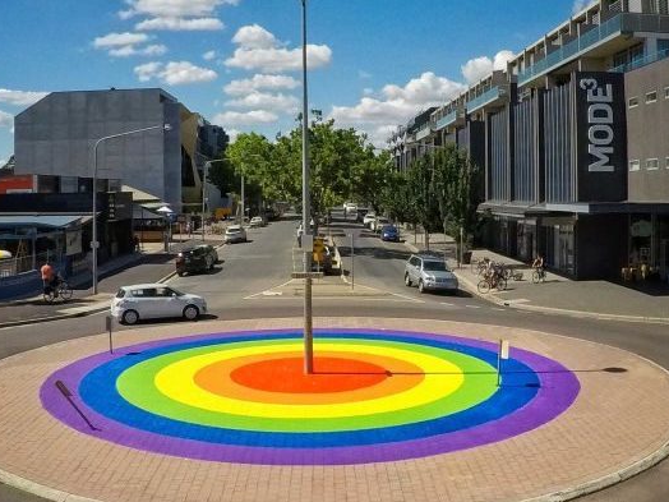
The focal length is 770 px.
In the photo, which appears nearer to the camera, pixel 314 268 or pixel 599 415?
pixel 599 415

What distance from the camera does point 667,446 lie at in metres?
14.3

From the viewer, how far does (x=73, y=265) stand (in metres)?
47.9

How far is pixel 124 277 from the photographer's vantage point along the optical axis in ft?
153

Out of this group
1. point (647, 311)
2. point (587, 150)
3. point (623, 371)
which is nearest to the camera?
point (623, 371)

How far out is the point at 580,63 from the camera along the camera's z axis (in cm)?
5381

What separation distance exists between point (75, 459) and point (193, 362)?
8817mm

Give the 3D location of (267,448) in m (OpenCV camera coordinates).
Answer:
(-1.25, 3.68, 14.30)

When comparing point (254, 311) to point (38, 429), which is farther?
point (254, 311)

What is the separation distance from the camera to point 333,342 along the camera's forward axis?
83.1 ft

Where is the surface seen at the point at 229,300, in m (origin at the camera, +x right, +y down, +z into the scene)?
(-5.11, 2.42, 37.29)

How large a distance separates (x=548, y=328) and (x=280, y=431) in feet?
52.9

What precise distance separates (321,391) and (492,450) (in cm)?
543

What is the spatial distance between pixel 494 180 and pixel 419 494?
55.6 meters

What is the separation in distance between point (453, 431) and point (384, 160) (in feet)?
188

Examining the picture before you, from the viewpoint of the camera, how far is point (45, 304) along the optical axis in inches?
1433

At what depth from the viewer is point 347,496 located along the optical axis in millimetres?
11864

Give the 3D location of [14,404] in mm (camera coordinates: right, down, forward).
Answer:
(-7254, 3476, 17280)

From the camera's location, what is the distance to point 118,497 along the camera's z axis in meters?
11.8

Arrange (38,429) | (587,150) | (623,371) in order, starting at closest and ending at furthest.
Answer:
(38,429) < (623,371) < (587,150)

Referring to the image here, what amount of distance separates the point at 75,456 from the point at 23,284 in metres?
28.1

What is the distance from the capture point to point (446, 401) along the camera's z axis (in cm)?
1771

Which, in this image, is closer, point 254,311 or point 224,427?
point 224,427
